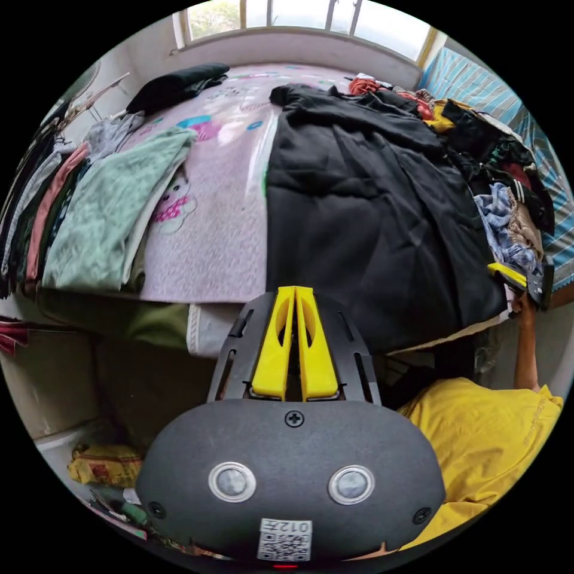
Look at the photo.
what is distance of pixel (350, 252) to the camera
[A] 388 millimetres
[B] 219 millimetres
B
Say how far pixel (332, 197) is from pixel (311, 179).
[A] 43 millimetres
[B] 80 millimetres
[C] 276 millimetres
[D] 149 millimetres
A
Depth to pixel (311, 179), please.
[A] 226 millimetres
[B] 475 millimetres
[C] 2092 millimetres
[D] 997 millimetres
A
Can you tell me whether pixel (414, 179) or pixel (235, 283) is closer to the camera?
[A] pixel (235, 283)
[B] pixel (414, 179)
A
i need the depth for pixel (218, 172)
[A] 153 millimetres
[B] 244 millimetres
B
